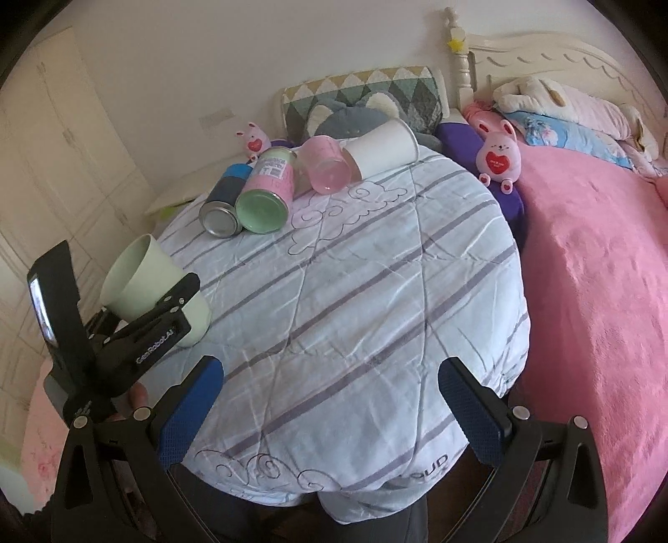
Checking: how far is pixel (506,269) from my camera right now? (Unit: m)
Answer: roughly 0.194 m
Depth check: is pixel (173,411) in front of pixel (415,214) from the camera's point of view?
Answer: yes
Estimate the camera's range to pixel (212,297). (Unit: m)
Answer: roughly 0.268 m
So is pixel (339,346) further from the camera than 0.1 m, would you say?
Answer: yes
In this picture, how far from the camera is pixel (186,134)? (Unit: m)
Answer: roughly 1.271 m
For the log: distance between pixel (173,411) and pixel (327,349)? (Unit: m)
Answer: roughly 0.133 m
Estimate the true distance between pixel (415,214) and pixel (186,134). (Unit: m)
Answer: roughly 1.694 m
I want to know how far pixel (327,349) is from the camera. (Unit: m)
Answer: roughly 0.190 m
